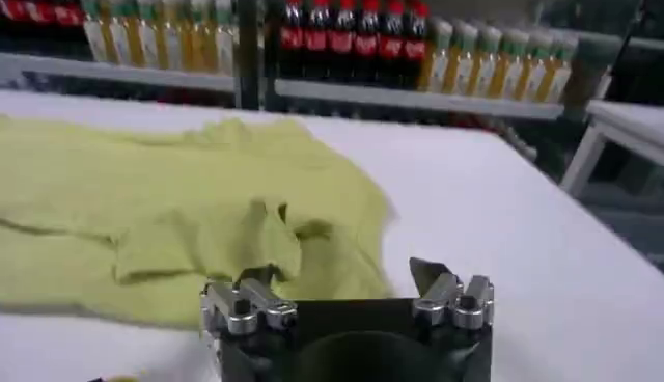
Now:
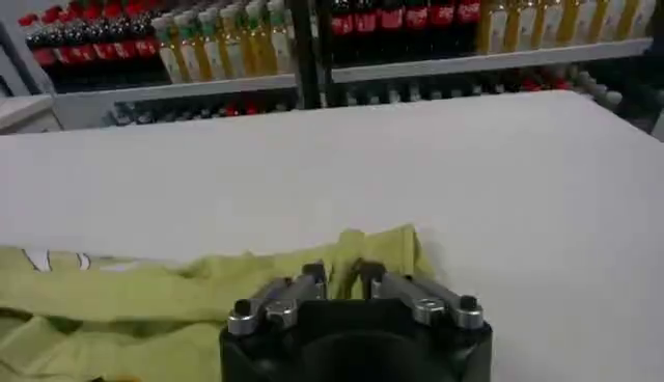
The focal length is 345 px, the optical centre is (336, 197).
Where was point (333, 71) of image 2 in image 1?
[277, 81]
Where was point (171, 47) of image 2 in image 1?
[99, 22]
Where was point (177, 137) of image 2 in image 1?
[70, 114]
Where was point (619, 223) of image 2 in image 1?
[520, 265]
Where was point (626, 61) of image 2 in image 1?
[542, 123]
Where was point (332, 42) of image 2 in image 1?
[280, 52]
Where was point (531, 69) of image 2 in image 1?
[465, 115]
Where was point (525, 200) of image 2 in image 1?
[434, 232]
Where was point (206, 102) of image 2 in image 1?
[133, 89]
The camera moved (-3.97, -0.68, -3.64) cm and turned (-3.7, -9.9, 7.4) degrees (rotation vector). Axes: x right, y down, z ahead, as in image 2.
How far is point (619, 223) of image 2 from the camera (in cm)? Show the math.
Match in image 1: (520, 265)
Lens distortion: small
With the camera's turn undone = (520, 265) rotated by (3.7, 9.9, -7.4) degrees = (610, 218)
Parallax in x = 610 - 619 = -9 px, too small to triangulate
Estimated depth ≈ 30.9 cm
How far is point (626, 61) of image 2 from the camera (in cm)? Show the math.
Match in image 1: (542, 123)
Lens distortion: small
With the camera's turn undone = (542, 123) rotated by (3.7, 9.9, -7.4) degrees = (623, 54)
Parallax in y = 54 - 61 = -7 px, too small to triangulate
Estimated depth ≈ 106.6 cm
